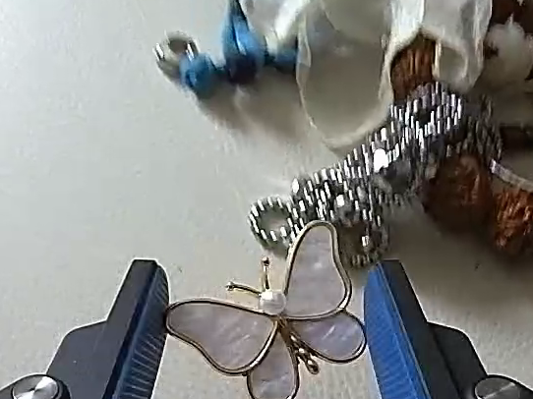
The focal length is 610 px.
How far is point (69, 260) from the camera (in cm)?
14.7
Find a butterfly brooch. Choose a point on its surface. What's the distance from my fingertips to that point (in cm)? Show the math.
Where the fingertips would meet: at (261, 278), depth ~ 13.1 cm
Butterfly brooch: at (293, 326), depth ~ 12.1 cm
Ahead = object depth - fingertip depth = 12.1 - 13.1 = -1.0 cm
Right of the fingertips ~ 0.7 cm
Down from the fingertips ~ 0.8 cm
Distance = sqrt(ahead**2 + right**2 + down**2) = sqrt((-1.0)**2 + 0.7**2 + 0.8**2) = 1.5 cm
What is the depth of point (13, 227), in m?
0.15
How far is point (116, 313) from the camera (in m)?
0.10
